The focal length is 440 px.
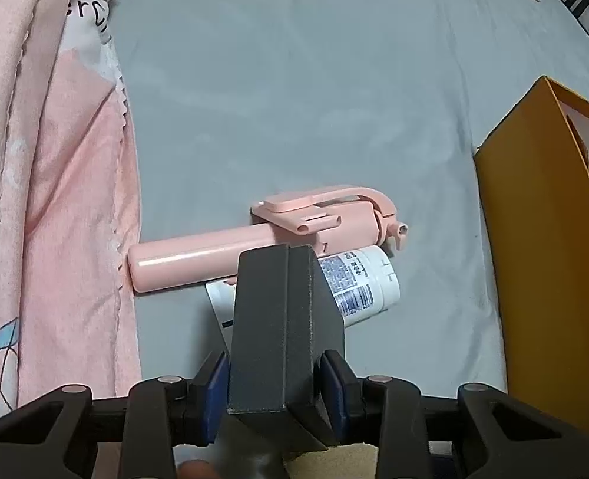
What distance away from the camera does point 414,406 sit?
0.089 meters

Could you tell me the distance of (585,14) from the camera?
93.2cm

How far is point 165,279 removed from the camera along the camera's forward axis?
9.31 inches

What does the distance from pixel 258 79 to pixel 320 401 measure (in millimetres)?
289

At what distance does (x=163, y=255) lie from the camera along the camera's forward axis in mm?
237

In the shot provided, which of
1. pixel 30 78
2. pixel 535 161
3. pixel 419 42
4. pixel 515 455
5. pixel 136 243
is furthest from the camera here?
pixel 419 42

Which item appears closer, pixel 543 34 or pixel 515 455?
pixel 515 455

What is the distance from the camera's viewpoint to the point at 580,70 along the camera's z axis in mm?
715

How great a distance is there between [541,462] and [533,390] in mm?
241

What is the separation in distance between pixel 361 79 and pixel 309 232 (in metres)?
0.213

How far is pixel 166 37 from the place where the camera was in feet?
1.155

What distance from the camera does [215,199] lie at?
28.6 cm

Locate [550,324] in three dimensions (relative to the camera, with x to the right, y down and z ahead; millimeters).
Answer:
(172, 53, 258)

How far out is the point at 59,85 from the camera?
222mm

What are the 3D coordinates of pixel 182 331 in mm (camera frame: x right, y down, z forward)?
(-62, 50, 236)

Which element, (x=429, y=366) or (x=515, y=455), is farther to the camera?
(x=429, y=366)

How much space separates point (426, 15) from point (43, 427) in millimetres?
627
